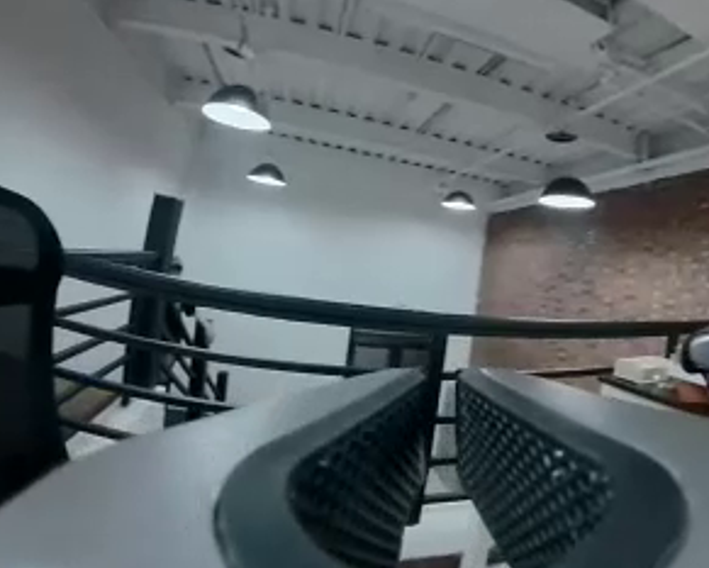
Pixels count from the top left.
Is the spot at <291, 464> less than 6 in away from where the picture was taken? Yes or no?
Yes
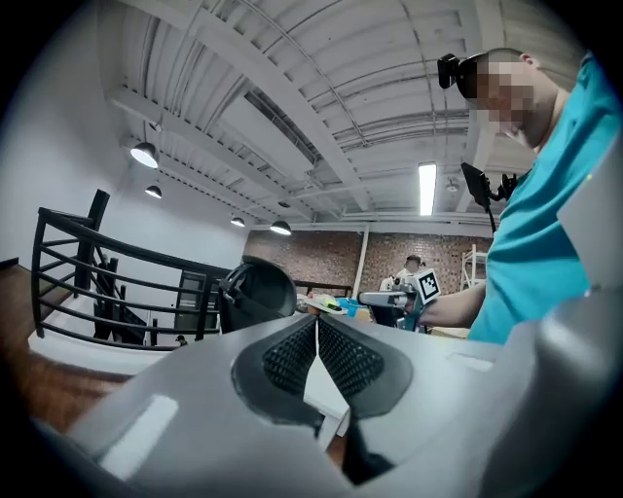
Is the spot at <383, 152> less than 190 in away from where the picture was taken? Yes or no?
Yes
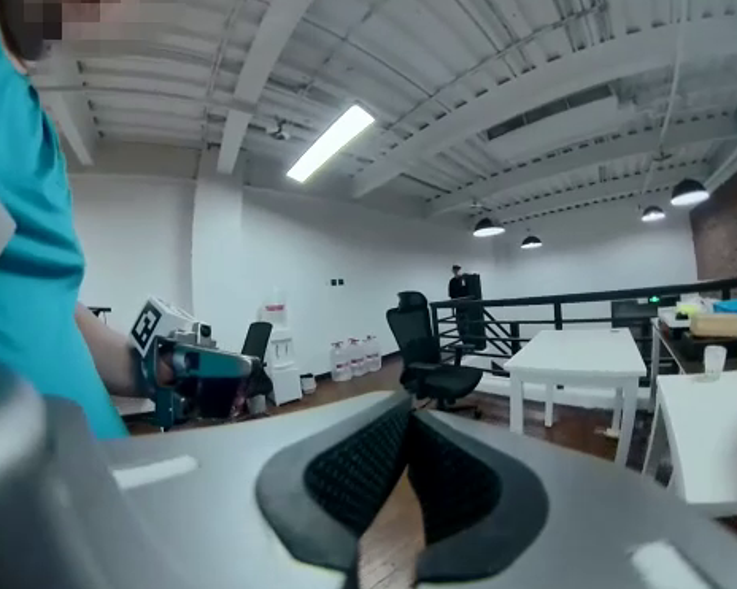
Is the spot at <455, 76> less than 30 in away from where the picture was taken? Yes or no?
No
